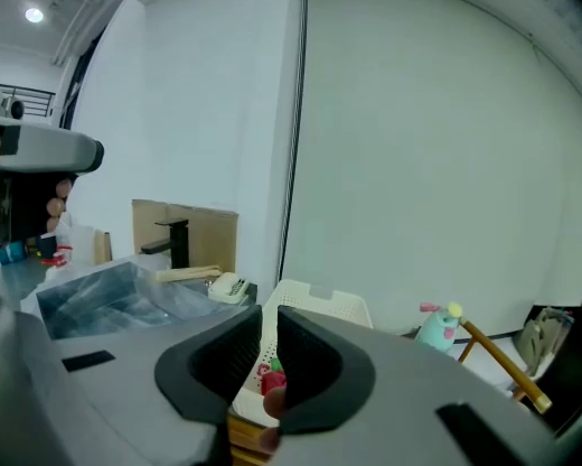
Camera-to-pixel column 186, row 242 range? The camera is 0.467 meters from pixel column 186, row 242.
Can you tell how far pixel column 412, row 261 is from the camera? About 0.623 meters.
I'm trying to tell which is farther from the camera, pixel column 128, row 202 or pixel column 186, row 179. Pixel column 128, row 202 is further.
